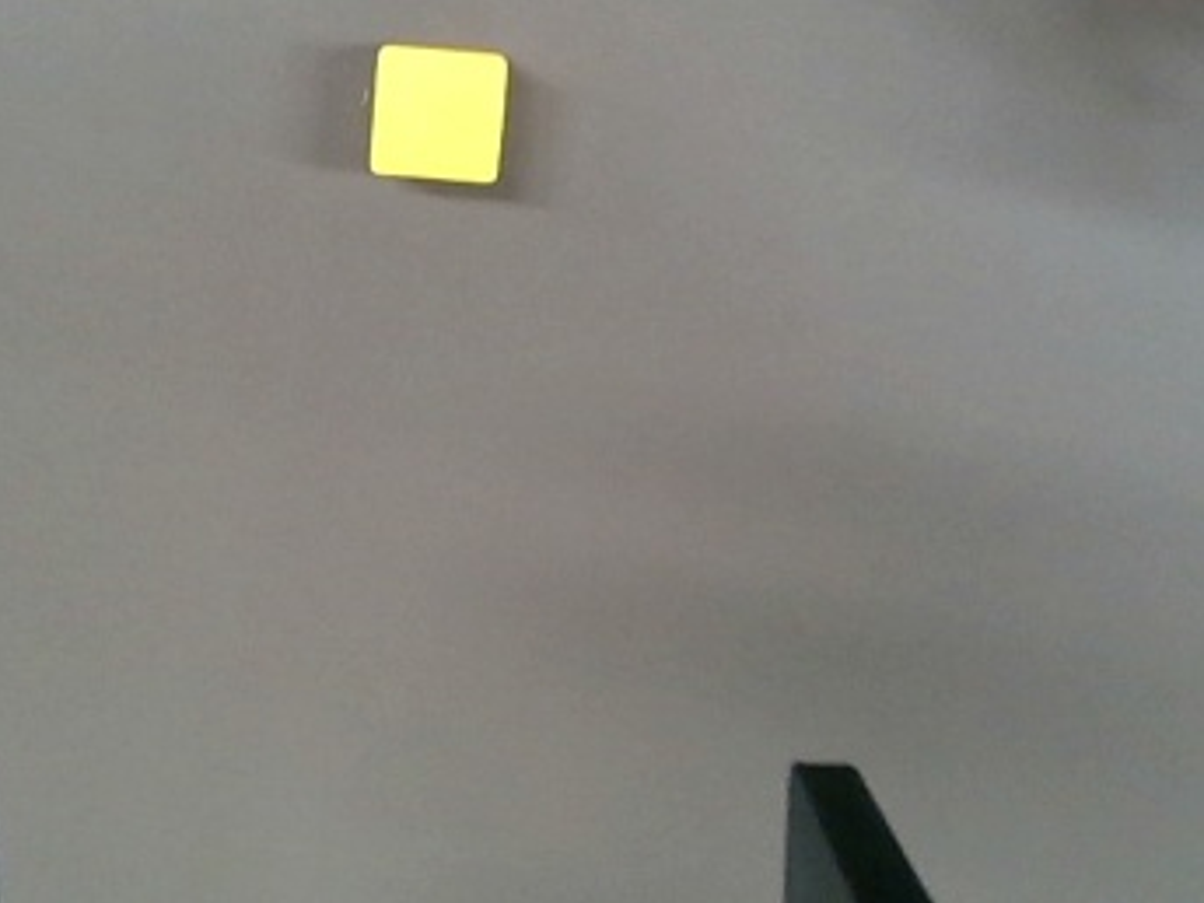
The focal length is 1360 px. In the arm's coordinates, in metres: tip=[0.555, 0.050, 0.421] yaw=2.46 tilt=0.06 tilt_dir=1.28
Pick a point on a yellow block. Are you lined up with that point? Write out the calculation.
Yellow block: at (439, 96)
Where the gripper would land: (434, 273)
Offset right in the picture ≈ 0.003 m
Offset up in the picture ≈ 0.076 m
Picture right, in the arm's axes = (cos(yaw), sin(yaw)) = (cos(2.46), sin(2.46)) = (-0.777, 0.630)
Picture up, in the arm's axes = (-sin(yaw), cos(yaw)) = (-0.630, -0.777)
Move = offset right * picture right + offset up * picture up = 0.003 * (-0.777, 0.630) + 0.076 * (-0.630, -0.777) = (-0.050, -0.057) m
Goal = tip + move = (0.555, 0.050) + (-0.050, -0.057) = (0.505, -0.007) m
Length of the move = sqrt((-0.050)^2 + (-0.057)^2) = 0.076 m
Lined up (within 0.02 m)? 0.076 >= 0.02, so no
